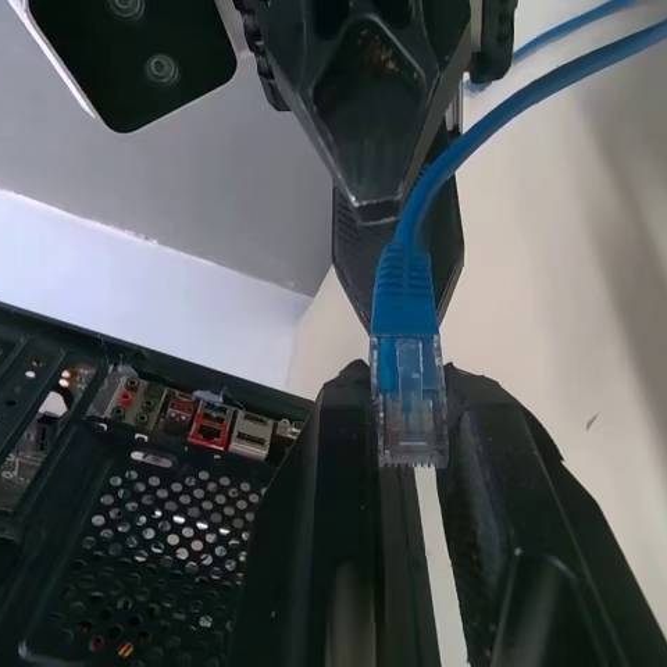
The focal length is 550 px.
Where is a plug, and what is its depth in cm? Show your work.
Location: (406, 348)
Endpoints: (369, 357), (440, 353)
Size in the image = sqrt((440 - 369)^2 + (357 - 353)^2) = 71 px
Real size: about 1.1 cm
Distance from the camera = focal length * real size / size in the image = 550 * 1.1 / 71 = 8.5 cm
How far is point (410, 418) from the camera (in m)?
0.083
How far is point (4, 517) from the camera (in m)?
0.231
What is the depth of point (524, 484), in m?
0.066
